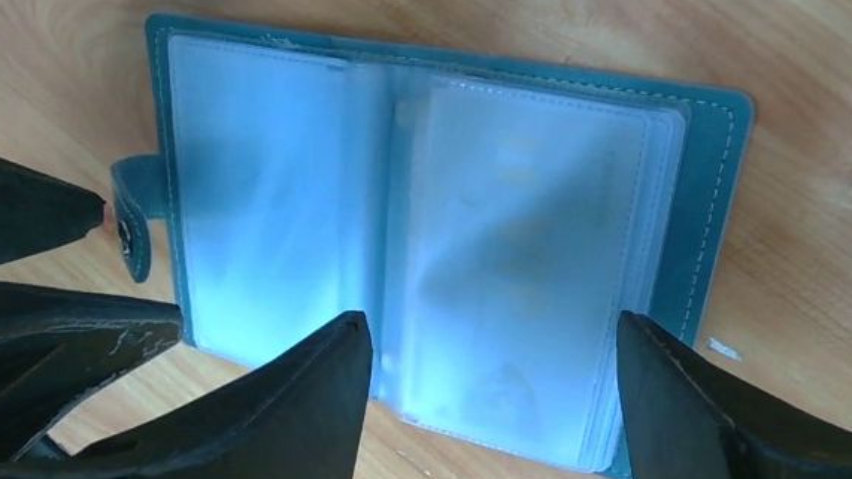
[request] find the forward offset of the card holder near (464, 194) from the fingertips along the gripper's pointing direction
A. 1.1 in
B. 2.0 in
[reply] A
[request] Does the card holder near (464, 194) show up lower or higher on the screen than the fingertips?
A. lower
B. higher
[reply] B
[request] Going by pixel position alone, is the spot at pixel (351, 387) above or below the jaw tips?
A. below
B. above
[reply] A
